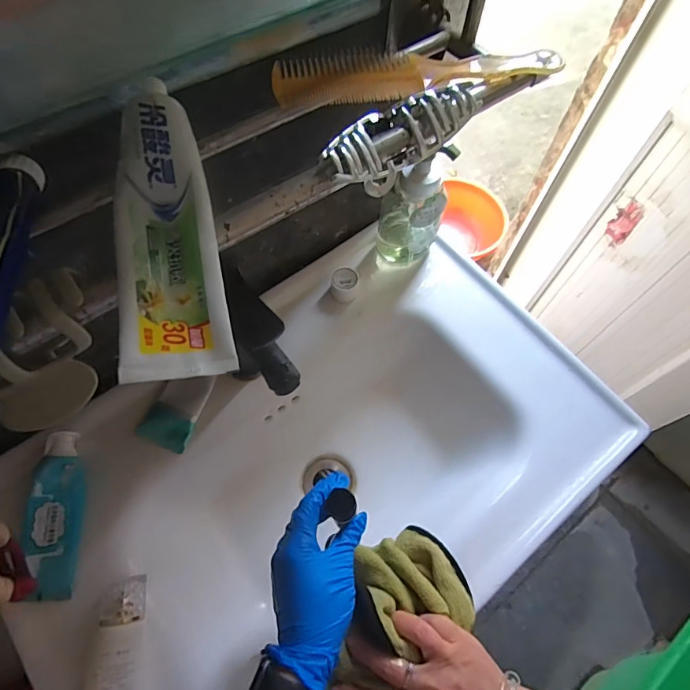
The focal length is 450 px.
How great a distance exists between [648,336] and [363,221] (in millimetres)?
795

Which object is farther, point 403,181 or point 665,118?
point 665,118

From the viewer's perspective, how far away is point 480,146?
2003mm

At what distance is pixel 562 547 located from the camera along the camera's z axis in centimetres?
120.5

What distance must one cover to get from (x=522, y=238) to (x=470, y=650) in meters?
1.10

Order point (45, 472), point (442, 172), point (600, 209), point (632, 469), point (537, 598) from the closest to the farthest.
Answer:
point (45, 472), point (600, 209), point (537, 598), point (632, 469), point (442, 172)

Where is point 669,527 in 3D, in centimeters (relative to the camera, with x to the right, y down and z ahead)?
(90.5, 50.8, 125.5)

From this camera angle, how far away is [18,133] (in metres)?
0.26

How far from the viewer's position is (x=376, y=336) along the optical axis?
540 mm

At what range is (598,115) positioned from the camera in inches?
35.75

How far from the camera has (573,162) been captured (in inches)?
39.15

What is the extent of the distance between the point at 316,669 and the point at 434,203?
0.42 m

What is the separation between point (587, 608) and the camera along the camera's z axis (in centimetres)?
113.4

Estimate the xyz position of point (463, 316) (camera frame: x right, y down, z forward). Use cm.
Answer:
(13.9, -3.4, 53.0)

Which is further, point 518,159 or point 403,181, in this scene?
point 518,159

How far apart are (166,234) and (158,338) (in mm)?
57

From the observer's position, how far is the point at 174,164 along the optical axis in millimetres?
242

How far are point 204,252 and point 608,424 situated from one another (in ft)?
1.53

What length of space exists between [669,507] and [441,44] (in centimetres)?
142.4

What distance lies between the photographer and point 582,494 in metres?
0.46

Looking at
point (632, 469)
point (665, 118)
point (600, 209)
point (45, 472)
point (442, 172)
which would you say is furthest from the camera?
point (442, 172)

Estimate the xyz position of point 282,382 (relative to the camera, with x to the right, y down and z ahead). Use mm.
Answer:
(-52, 31, 373)

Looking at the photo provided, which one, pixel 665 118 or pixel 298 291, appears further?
pixel 665 118
